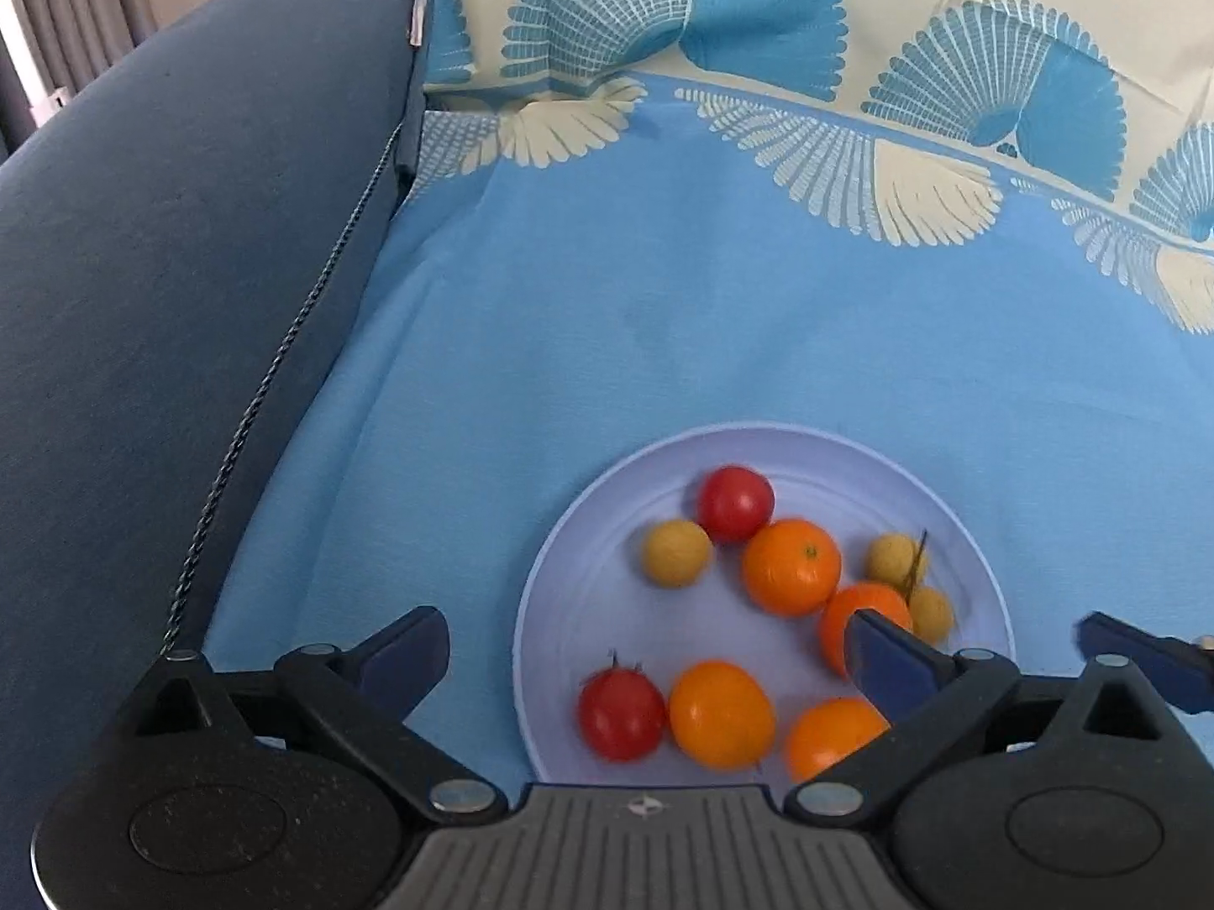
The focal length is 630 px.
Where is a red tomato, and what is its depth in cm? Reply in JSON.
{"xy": [733, 503], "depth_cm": 24.0}
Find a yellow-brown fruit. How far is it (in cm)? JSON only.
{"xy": [675, 553], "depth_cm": 23.2}
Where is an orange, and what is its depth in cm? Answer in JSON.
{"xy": [790, 566], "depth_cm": 22.3}
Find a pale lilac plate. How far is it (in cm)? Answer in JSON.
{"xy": [963, 541], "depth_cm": 24.0}
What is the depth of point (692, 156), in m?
0.376
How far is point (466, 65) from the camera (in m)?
0.367
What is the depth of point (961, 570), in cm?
23.9
